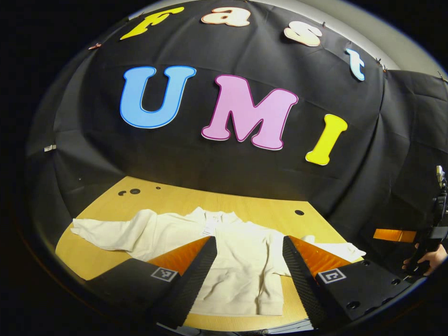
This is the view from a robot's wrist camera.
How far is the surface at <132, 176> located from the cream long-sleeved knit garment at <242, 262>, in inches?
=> 30
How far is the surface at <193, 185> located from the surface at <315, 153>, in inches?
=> 26
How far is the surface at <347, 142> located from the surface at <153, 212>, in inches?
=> 40
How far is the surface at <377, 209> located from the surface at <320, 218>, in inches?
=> 18
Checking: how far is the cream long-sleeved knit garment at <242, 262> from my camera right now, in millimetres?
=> 375
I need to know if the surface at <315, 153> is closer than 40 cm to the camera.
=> No.
